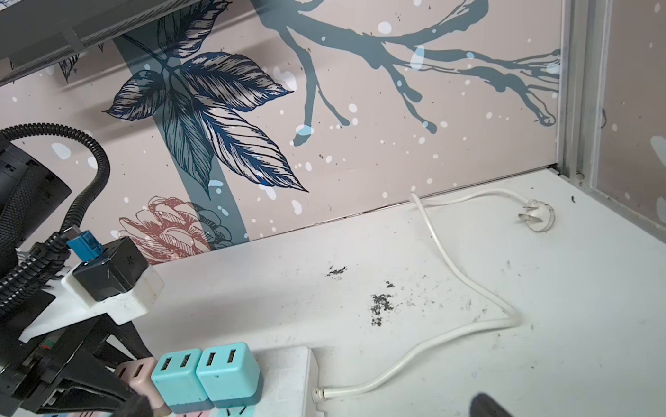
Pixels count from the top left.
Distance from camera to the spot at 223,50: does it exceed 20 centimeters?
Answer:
yes
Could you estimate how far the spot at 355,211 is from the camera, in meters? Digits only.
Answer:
0.60
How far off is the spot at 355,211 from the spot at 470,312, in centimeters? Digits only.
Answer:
31
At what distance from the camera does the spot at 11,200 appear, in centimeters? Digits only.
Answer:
22
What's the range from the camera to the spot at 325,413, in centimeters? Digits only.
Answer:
26
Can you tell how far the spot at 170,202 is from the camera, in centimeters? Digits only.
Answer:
61
